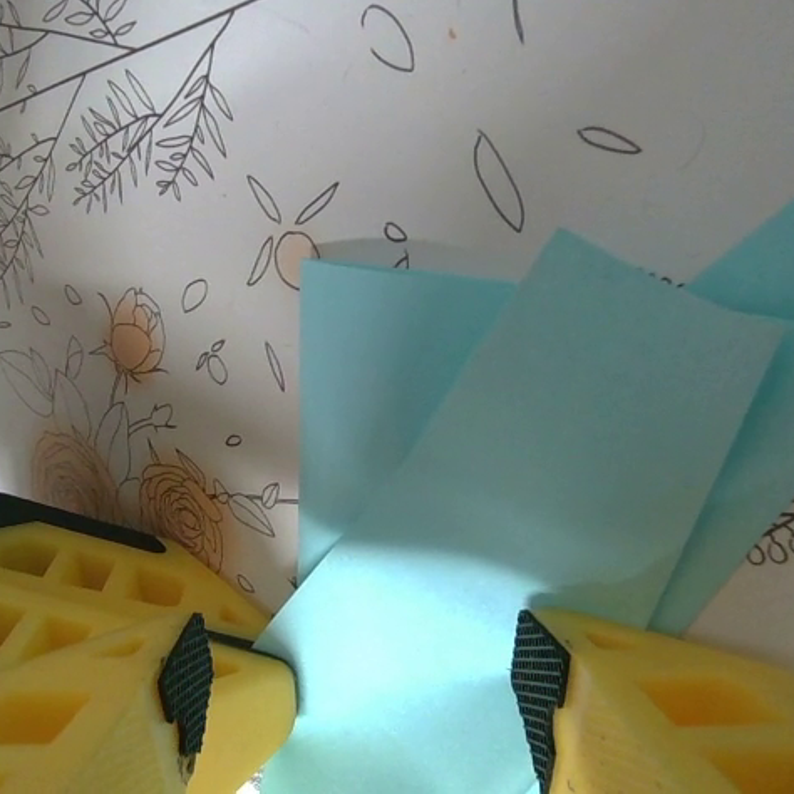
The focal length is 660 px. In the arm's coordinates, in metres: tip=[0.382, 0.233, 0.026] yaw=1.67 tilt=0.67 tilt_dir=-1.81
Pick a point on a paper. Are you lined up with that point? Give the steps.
Paper: pixel (551, 484)
Where the gripper would land if lowered vertically: (405, 607)
Error right in the image ≈ 0.022 m
Error up in the image ≈ 0.025 m
Image right, in the arm's axes = (cos(yaw), sin(yaw)) = (cos(1.67), sin(1.67)) = (-0.099, 0.995)
Image up, in the arm's axes = (-sin(yaw), cos(yaw)) = (-0.995, -0.099)
Move = error right · image right + error up · image up = 0.022 · (-0.099, 0.995) + 0.025 · (-0.995, -0.099) = (-0.027, 0.019) m
Goal = tip + move = (0.382, 0.233) + (-0.027, 0.019) = (0.355, 0.252) m
Length of the move = √((-0.027)² + 0.019²) = 0.033 m
Lined up (within 0.02 m)? 0.033 ≥ 0.02, so no
